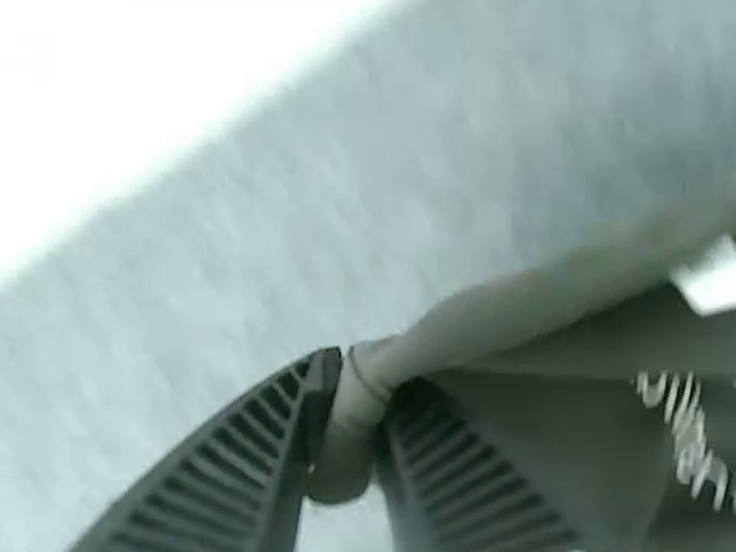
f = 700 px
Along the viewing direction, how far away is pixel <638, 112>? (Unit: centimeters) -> 36.4
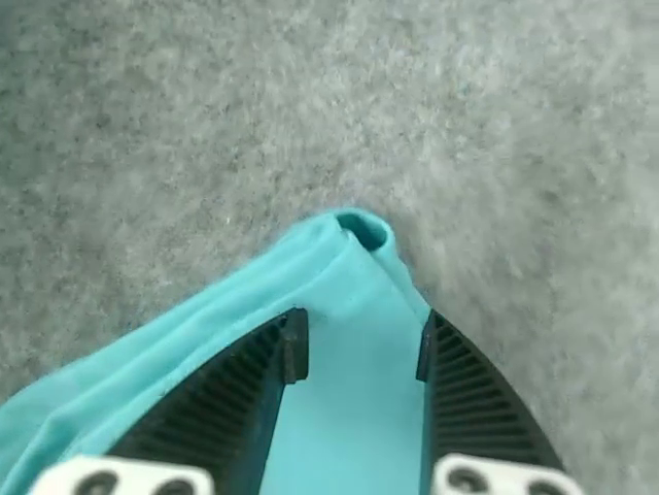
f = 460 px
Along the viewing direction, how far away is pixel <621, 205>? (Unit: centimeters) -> 17.4
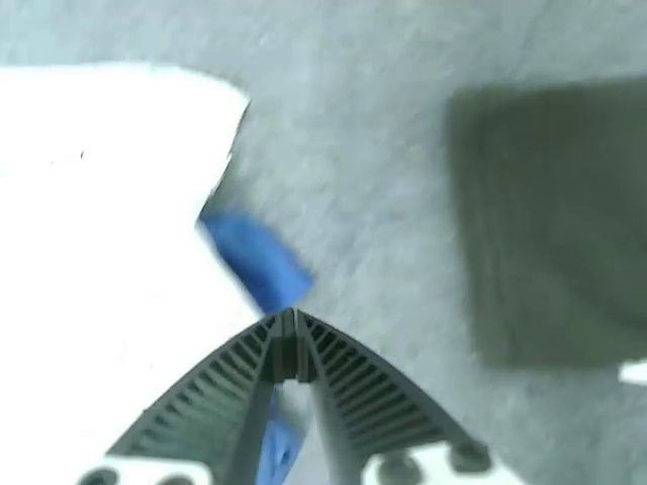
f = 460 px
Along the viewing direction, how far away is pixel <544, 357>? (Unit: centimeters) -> 25.7
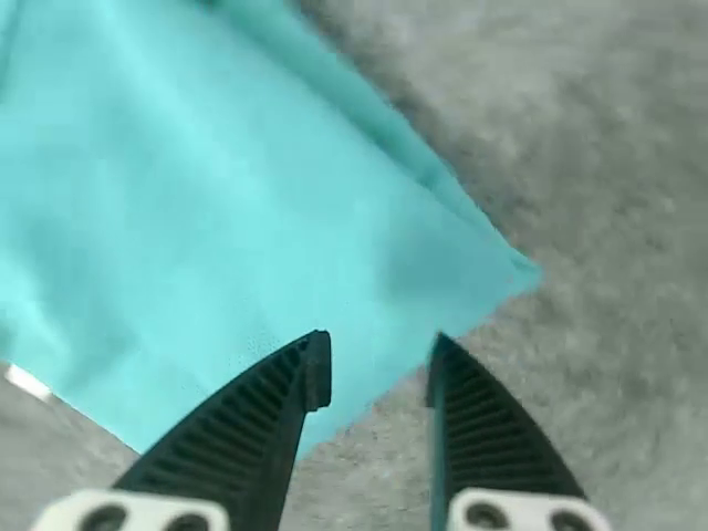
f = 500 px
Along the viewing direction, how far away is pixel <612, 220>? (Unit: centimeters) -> 15.3
